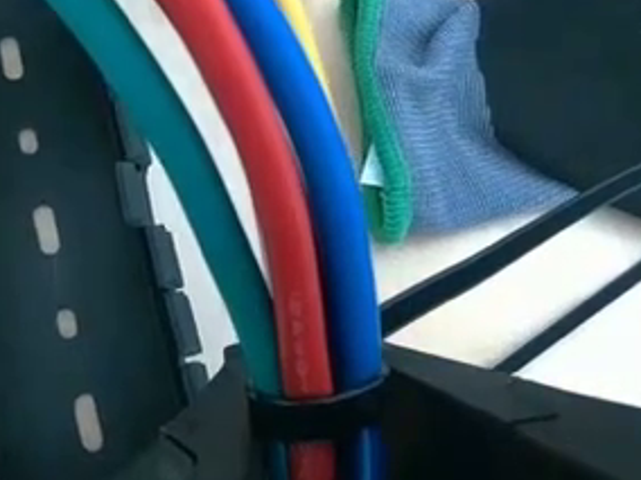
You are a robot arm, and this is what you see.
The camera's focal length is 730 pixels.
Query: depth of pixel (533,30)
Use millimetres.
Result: 225 millimetres
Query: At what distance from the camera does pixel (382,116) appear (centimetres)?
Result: 20.3 centimetres
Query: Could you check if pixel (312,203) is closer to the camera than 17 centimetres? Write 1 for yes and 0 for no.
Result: 1
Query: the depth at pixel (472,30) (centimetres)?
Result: 22.0 centimetres
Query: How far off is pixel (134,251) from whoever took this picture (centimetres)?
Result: 17.5 centimetres
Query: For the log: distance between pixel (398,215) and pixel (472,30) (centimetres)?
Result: 6.3 centimetres
